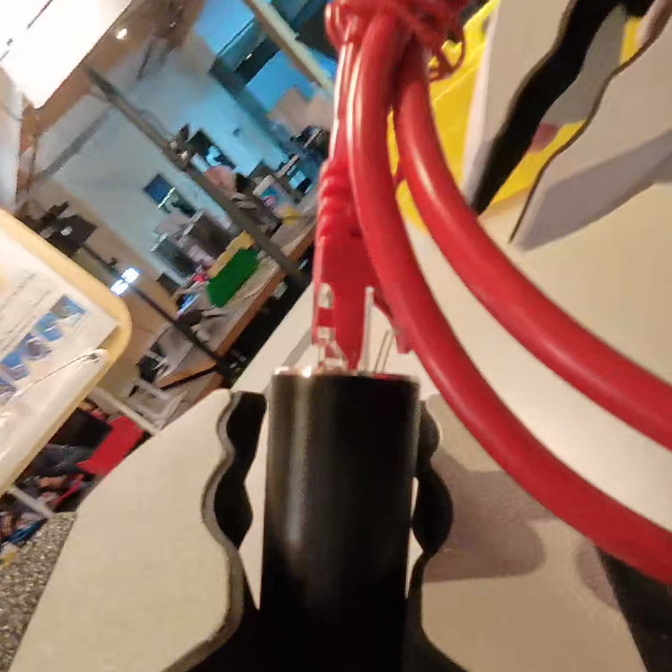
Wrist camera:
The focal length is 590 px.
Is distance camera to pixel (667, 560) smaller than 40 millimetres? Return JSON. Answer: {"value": false}
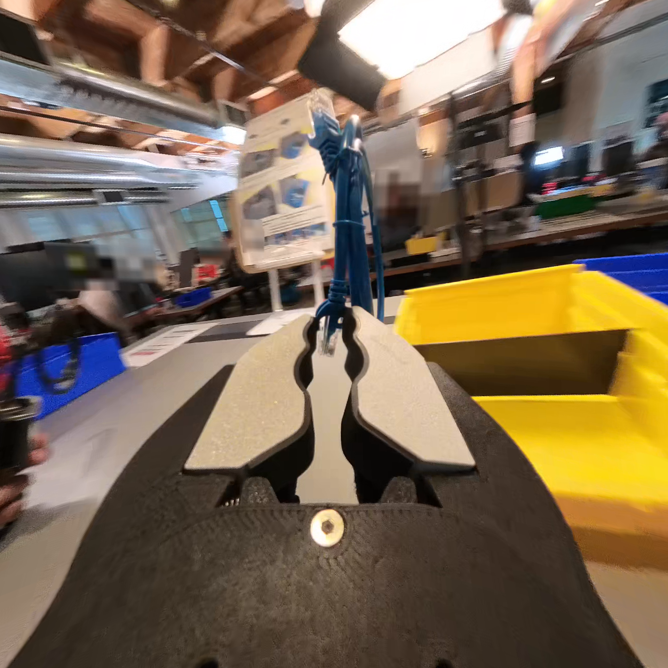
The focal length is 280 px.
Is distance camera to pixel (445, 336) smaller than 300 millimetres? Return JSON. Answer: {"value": false}
